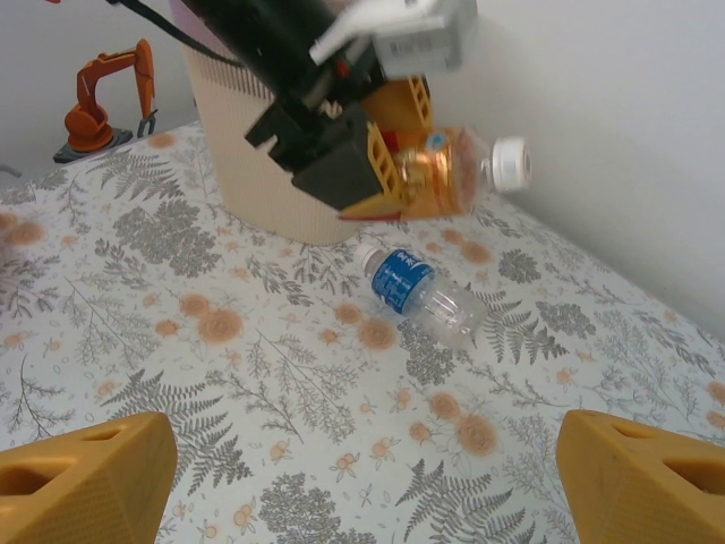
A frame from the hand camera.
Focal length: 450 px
The side offset from the fingertips to the blue-labelled bottle at pixel (423, 292) works out to 6.3 cm right.
The distance from the camera to the blue-labelled bottle at pixel (423, 292) is 48.1 cm.
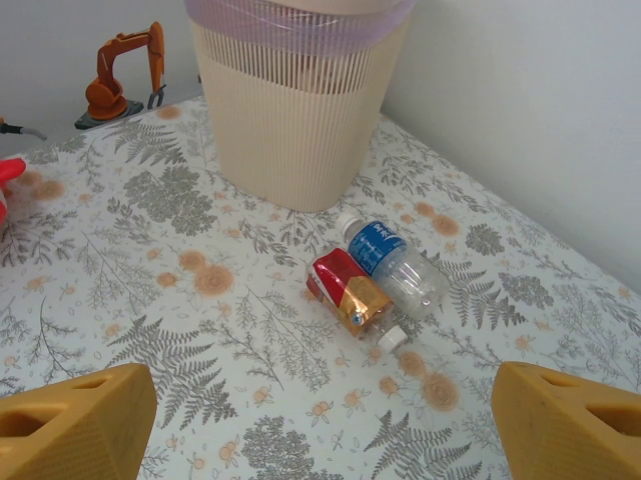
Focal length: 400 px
The side offset from the fingertips to the red-and-gold-labelled bottle at pixel (352, 295) works out to 3.2 cm right.
The distance from the camera to the red-and-gold-labelled bottle at pixel (352, 295) is 42.7 cm.
